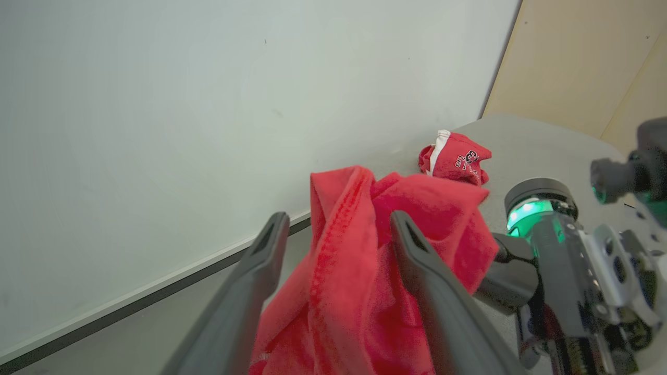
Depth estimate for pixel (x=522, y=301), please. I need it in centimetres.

Pixel (x=522, y=301) sits about 13.1 centimetres away.

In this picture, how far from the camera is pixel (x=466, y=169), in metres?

Maybe 0.467 metres.

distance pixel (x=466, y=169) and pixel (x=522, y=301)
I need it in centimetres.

About 38.3 centimetres.

